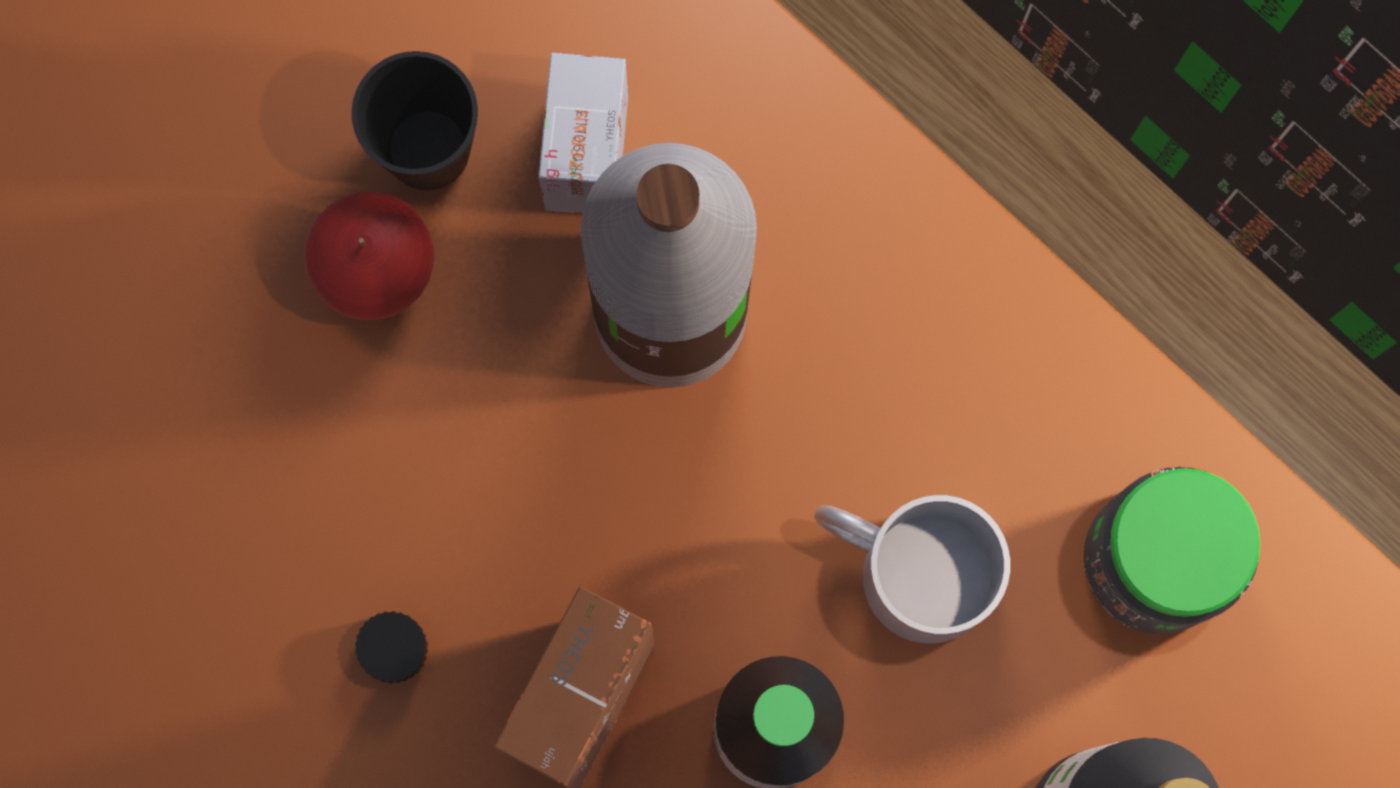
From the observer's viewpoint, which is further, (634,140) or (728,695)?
(634,140)

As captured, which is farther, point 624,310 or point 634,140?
point 634,140

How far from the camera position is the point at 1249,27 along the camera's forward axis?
7.172ft

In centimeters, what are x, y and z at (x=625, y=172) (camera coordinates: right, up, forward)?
(-3.7, 10.9, 146.1)

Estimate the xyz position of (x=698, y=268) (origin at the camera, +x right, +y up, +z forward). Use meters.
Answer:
(-0.001, 0.061, 1.450)

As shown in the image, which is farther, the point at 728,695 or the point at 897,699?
the point at 897,699

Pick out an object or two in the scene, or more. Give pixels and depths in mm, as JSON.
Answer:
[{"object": "mug", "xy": [928, 565], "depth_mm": 1685}]

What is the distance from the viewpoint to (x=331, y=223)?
5.427 feet

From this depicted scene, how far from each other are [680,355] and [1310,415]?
3.804 ft

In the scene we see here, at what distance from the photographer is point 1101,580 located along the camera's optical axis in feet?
5.365

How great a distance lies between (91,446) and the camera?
1.696m

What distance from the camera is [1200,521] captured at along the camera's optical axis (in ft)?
5.216

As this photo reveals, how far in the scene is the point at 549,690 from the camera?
1.495 m

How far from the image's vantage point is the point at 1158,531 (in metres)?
1.589

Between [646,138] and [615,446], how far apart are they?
0.182 meters

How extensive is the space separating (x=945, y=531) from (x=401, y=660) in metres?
0.317

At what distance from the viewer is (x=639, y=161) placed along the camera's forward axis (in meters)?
1.464

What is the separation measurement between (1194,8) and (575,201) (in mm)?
734
